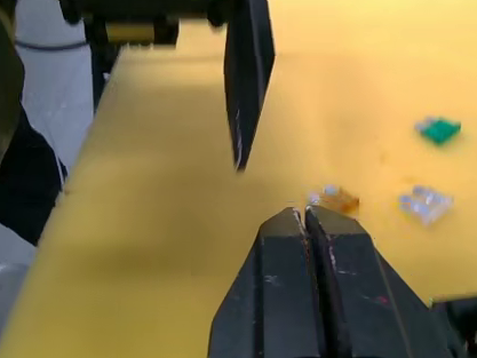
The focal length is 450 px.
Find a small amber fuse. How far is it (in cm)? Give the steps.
Position in the image: (334, 198)
Edges: (316, 193), (358, 205)
Span in the image = sqrt((358 - 316)^2 + (205 - 193)^2) = 44 px
Physical span ≈ 2.0 cm
Depth = focal length * physical span / span in the image = 450 * 2.0 / 44 = 20.5 cm
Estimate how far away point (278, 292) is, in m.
0.066
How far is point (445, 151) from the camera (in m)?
0.231
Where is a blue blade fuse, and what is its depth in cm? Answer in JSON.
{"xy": [426, 204], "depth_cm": 20.2}
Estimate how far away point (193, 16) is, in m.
0.166
